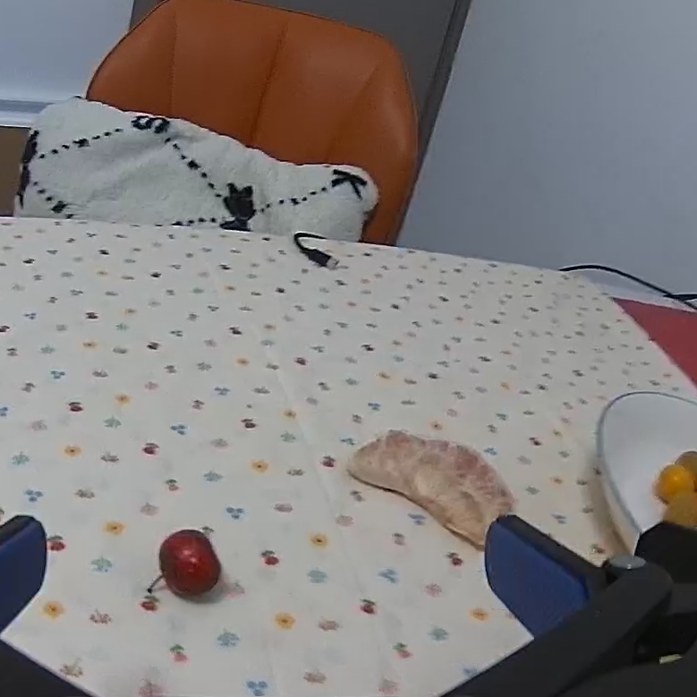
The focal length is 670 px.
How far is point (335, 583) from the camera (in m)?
0.272
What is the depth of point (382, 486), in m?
0.328
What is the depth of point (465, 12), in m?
1.640
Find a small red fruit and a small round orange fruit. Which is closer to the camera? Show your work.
Small red fruit: pixel (189, 563), depth: about 24.1 cm
Small round orange fruit: pixel (676, 478), depth: about 34.6 cm
Comparison: 24.1 < 34.6
Closer to the camera: small red fruit
